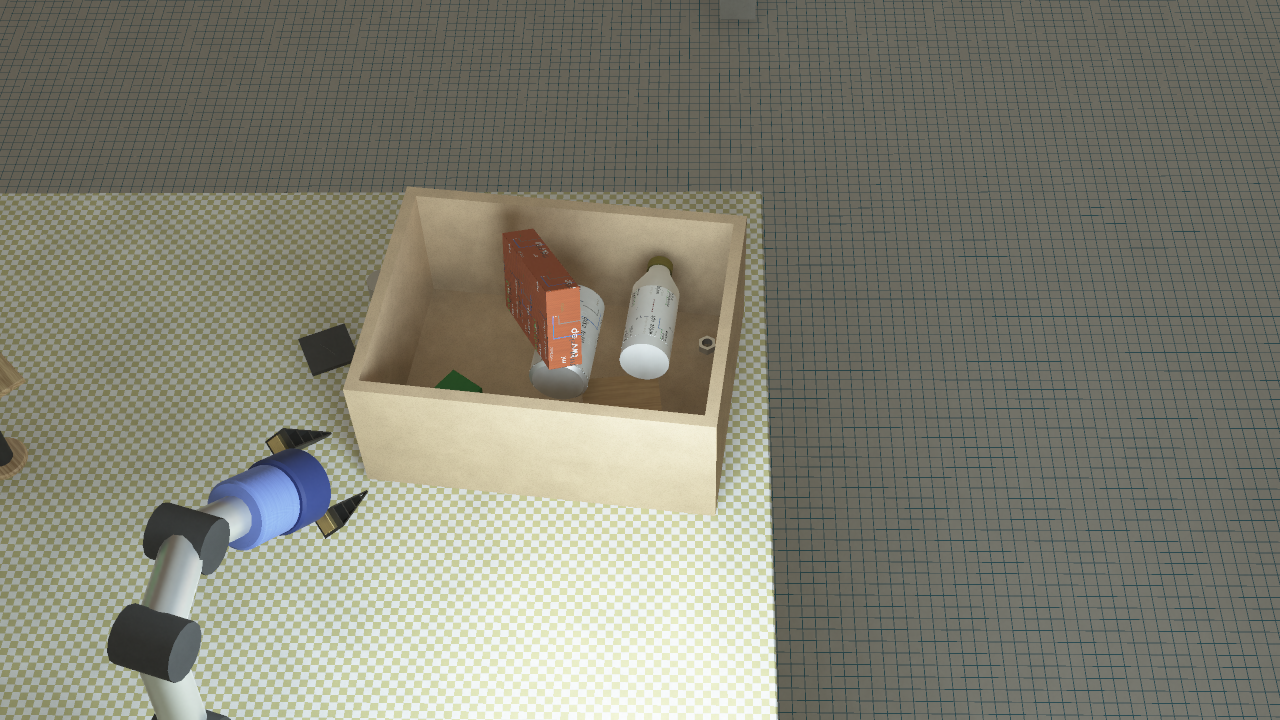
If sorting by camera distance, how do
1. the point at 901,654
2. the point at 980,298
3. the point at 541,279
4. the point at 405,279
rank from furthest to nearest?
1. the point at 980,298
2. the point at 901,654
3. the point at 405,279
4. the point at 541,279

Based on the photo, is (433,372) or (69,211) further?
(69,211)

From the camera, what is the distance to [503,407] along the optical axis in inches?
69.40

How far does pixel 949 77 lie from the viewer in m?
3.182

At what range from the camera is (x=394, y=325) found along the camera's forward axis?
1911mm

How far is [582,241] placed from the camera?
197.2cm

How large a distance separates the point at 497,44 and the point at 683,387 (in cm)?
148.9

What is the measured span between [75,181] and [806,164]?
134.2 centimetres

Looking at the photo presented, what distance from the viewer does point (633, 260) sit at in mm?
1986

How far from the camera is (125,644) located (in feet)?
4.777

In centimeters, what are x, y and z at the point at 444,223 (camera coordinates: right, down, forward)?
(-23.2, -16.2, 198.2)

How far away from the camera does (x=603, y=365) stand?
200.1cm

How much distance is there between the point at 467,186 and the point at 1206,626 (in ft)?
4.815

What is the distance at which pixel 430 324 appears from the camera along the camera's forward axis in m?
2.048

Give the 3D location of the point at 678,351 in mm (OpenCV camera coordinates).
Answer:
(46, -10, 2011)

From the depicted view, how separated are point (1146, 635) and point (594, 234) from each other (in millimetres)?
1080

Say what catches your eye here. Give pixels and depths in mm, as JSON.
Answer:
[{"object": "tile", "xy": [328, 349], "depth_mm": 2025}]
